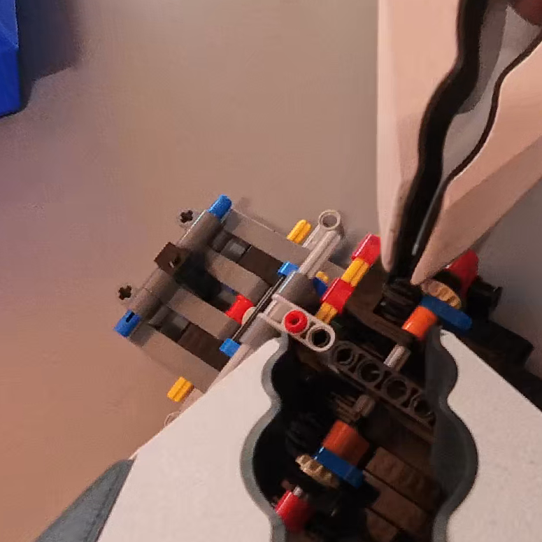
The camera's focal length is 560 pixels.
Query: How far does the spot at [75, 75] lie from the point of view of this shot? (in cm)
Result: 27.4 cm
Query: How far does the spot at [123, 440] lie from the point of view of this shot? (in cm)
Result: 18.2 cm
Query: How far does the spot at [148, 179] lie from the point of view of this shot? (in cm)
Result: 23.5 cm
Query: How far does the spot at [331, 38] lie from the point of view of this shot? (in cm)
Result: 24.5 cm
